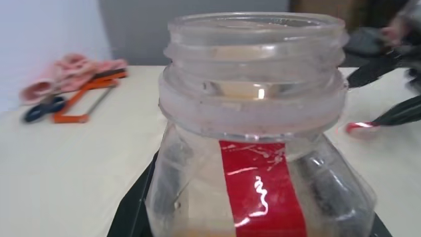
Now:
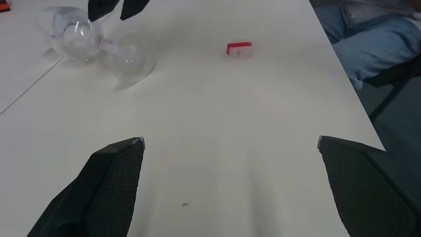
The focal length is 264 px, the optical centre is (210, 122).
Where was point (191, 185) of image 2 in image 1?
out of view
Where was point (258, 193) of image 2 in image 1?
out of view
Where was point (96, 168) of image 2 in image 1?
on the gripper
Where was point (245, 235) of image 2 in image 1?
out of view
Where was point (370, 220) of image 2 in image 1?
on the gripper
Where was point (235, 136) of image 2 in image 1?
out of view
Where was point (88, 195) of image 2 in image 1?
on the gripper
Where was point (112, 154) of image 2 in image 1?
on the gripper
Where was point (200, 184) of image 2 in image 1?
out of view
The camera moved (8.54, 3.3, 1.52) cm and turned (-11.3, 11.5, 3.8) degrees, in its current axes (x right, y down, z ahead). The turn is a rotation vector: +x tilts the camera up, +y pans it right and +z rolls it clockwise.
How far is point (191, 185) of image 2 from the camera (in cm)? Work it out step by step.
Match in image 1: out of view, so can't triangulate
Depth by eye ≈ 20.5 cm
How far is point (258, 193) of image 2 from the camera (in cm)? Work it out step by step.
Match in image 1: out of view, so can't triangulate
Depth by eye ≈ 19.7 cm
